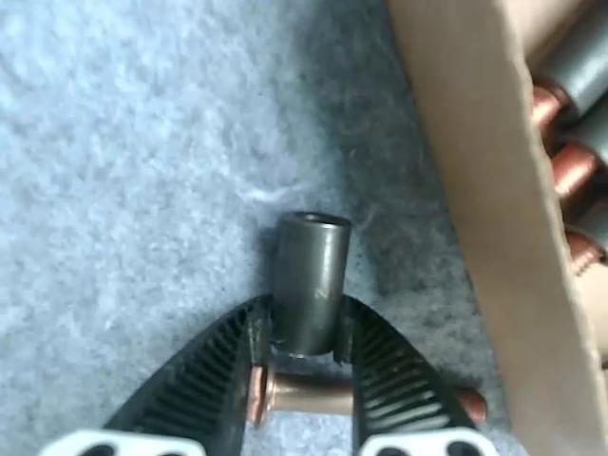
What's the camera depth reading for the cardboard box @ (x=474, y=190), in cm? Roughly is fine. Digits only. 10
What is the distance between the camera and the dark sleeve @ (x=312, y=265), in cm? Roughly is fine. Digits only. 10
What's the length of the vector from the cardboard box @ (x=474, y=190) to the copper bolt @ (x=313, y=391), in cm? Roughly is fine. Digits only. 7
How far is the spot at pixel (x=244, y=161) beyond the spot at pixel (x=537, y=188) as seen from the camera, in cm? Roughly is fine. Digits only. 4
If I'm looking through this camera, how far away is the spot at pixel (x=135, y=262), in cm? Roughly is fine. Digits only. 11
camera to the spot at pixel (x=66, y=103) distance pls
Answer in cm. Roughly is fine. Digits only. 10
what's the real distance the spot at pixel (x=229, y=395) to the spot at pixel (x=102, y=296)
Answer in cm. Roughly is fine. Digits only. 5
